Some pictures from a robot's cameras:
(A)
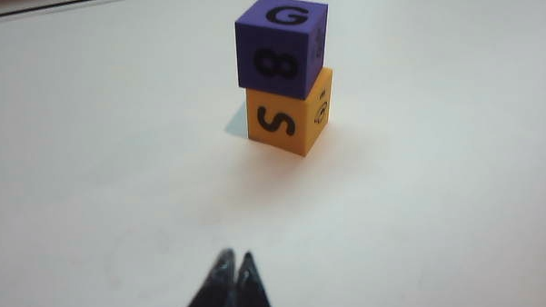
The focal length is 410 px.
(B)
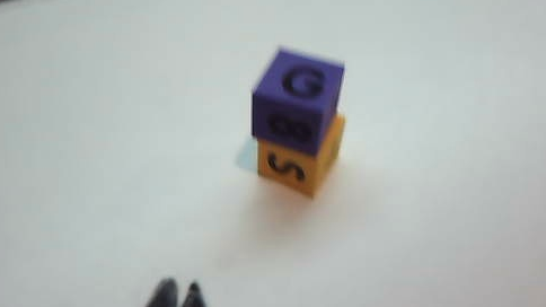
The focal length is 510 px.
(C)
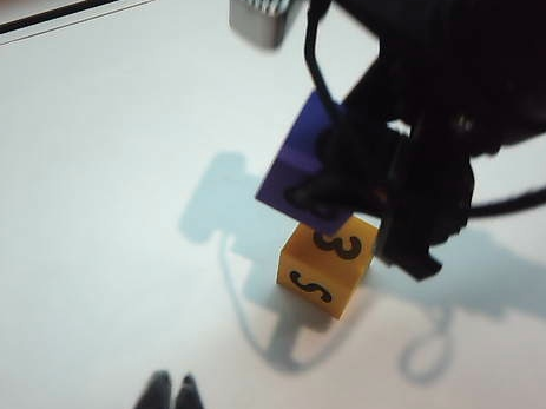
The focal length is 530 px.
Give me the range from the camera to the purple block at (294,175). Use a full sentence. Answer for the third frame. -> The distance between the lens and the purple block at (294,175) is 27.7 centimeters.
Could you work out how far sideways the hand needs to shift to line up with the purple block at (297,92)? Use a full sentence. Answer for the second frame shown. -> In the left-right direction, the purple block at (297,92) is displaced from the claw by 5.2 centimeters right.
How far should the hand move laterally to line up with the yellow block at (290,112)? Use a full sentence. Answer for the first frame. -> For the fingers to line up with the yellow block at (290,112), the hand should shift 1.6 centimeters right.
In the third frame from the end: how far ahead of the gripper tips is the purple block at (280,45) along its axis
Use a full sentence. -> The gripper's remaining advance to be level with the purple block at (280,45) is 19.0 centimeters.
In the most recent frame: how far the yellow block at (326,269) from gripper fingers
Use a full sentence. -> Distance from the claw tips to the yellow block at (326,269) is estimated at 25.3 centimeters.
